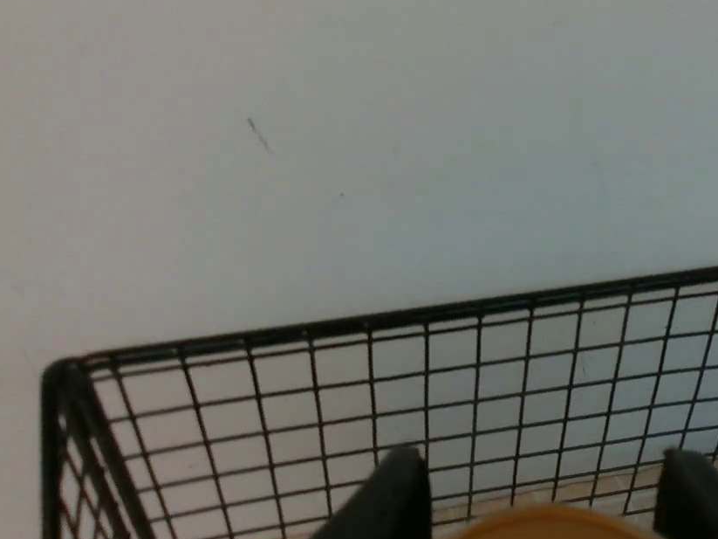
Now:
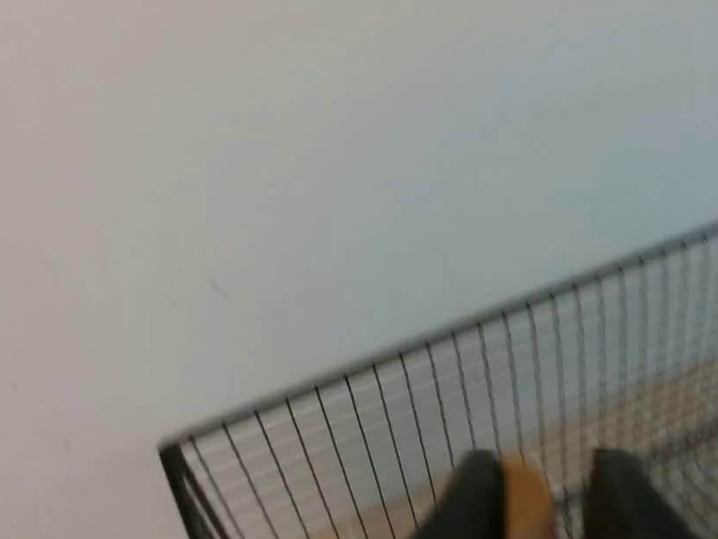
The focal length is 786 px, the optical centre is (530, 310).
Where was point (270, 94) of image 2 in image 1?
out of view
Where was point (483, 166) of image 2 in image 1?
[711, 45]
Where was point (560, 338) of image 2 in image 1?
[717, 343]
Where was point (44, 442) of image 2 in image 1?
out of view
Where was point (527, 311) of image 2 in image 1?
[689, 292]
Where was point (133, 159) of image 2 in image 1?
out of view
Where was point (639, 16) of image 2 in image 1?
out of view
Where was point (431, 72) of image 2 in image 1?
out of view
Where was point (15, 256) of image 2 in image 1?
out of view
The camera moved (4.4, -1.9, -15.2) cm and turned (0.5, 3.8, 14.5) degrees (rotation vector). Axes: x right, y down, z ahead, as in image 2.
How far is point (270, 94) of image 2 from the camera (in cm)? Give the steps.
Match in image 1: out of view, so can't triangulate
Estimated depth ≈ 34.5 cm
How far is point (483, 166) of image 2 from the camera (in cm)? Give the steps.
Match in image 1: (711, 45)
Lens distortion: small
With the camera's turn undone = (711, 45) rotated by (-0.5, -3.8, -14.5) degrees = (587, 25)
Disparity in y = 25 − 166 = -141 px
Pixels from centre = 25 − 310 = -285 px
Depth = (focal length × move down − pixels from centre × move ahead) / disparity = (786 × (-1.9) − (-285) × (-15.2)) / (-141) = (-1493.4 − 4332) / (-141) = -5825.4 / (-141) = 41.3 cm
